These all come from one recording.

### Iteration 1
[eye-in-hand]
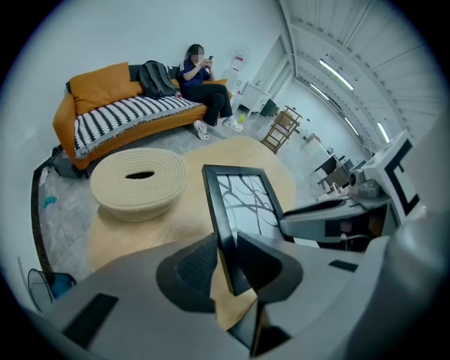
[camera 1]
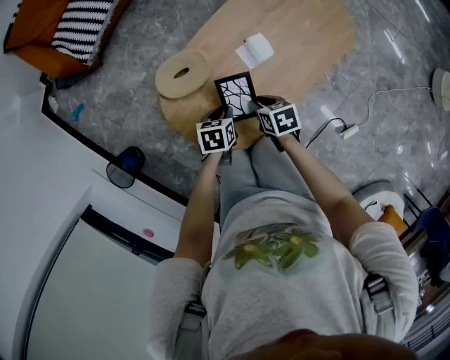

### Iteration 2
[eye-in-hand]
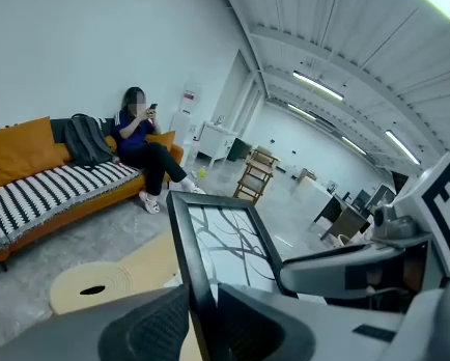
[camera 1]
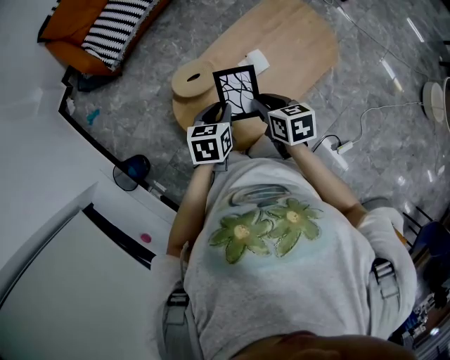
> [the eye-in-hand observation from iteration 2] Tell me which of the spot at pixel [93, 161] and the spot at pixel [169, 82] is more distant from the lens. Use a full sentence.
Given the spot at pixel [93, 161] and the spot at pixel [169, 82], the farther one from the lens is the spot at pixel [169, 82].
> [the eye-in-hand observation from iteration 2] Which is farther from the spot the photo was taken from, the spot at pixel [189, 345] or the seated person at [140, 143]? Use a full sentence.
For the spot at pixel [189, 345] versus the seated person at [140, 143], the deeper object is the seated person at [140, 143].
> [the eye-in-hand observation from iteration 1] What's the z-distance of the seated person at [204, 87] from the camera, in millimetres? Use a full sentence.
Relative to the camera, the seated person at [204, 87] sits at a depth of 872mm.
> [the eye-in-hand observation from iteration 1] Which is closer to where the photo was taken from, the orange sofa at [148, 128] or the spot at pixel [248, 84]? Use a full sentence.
Of the two, the orange sofa at [148, 128] and the spot at pixel [248, 84], the one nearest the camera is the orange sofa at [148, 128].
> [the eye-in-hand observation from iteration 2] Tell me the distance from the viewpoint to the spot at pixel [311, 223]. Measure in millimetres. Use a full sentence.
Along the camera's viewing axis, the spot at pixel [311, 223] is 2967mm out.
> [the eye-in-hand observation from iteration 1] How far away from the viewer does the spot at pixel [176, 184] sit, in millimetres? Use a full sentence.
The camera sees the spot at pixel [176, 184] at a depth of 210mm.
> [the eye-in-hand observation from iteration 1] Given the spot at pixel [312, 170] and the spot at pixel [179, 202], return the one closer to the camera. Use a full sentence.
Of the spot at pixel [312, 170] and the spot at pixel [179, 202], the shallower in depth is the spot at pixel [179, 202].
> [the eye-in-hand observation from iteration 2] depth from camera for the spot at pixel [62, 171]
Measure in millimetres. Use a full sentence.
The estimated depth of the spot at pixel [62, 171] from the camera is 698mm.
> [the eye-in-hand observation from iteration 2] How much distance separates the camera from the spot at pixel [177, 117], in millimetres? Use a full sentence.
The camera sees the spot at pixel [177, 117] at a depth of 2103mm.
